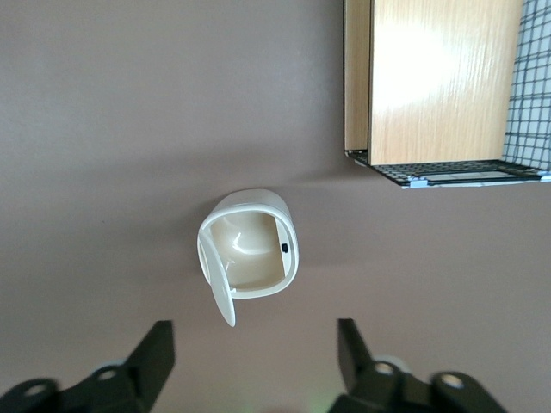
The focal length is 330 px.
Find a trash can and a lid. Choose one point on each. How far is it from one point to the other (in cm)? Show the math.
Trash can: at (288, 241), depth ≈ 45.0 cm
Lid: at (219, 292), depth ≈ 43.0 cm
Difference in the image plane ≈ 11.1 cm
Depth difference = 45.0 − 43.0 = 2.0 cm
Distance = √(difference in the image plane² + depth difference²) = √(11.1² + 2.0²) = 11.3 cm
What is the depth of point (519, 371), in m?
0.671
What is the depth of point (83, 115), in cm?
52.8
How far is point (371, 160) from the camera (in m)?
0.388
